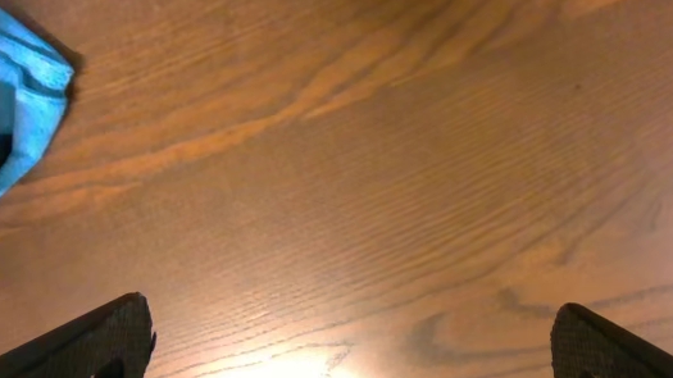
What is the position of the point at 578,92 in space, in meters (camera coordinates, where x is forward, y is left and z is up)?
(0.324, -0.195, 0.077)

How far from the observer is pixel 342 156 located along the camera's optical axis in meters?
0.33

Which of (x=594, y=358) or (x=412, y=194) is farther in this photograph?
(x=412, y=194)

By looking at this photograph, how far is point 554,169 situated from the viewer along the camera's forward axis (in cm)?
32.4

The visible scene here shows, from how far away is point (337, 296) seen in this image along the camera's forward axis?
330mm

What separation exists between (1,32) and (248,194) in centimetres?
23.3

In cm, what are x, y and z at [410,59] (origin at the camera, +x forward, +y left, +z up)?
(33.2, -6.0, 10.5)

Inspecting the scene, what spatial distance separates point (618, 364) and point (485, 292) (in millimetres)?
266

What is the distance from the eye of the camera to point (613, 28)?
32.4 cm

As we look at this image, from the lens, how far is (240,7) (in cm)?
34.1

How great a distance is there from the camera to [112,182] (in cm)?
34.3

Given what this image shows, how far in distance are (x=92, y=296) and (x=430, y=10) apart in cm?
35.8

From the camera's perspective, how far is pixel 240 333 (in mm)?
334

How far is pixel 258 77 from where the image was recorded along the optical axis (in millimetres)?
339

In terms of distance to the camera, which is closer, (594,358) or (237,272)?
(594,358)

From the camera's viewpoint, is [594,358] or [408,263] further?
[408,263]

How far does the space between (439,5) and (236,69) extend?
0.17m

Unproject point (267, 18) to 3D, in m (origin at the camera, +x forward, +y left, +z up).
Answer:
(0.339, 0.057, 0.140)

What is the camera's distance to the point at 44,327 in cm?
34.2

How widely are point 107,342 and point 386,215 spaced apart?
0.864ft

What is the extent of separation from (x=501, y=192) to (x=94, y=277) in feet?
1.10
